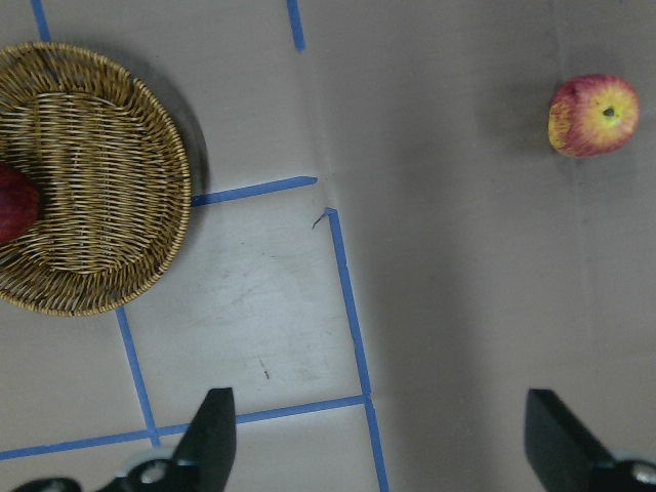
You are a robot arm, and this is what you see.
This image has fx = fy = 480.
the point at (94, 305) camera distance (mm) = 463
the point at (32, 159) camera distance (mm) = 468
the point at (22, 435) camera distance (mm) = 527
the point at (359, 368) camera distance (mm) = 502
the point at (240, 385) camera distance (mm) = 509
the point at (201, 146) camera distance (mm) = 468
range to the point at (80, 103) (mm) = 458
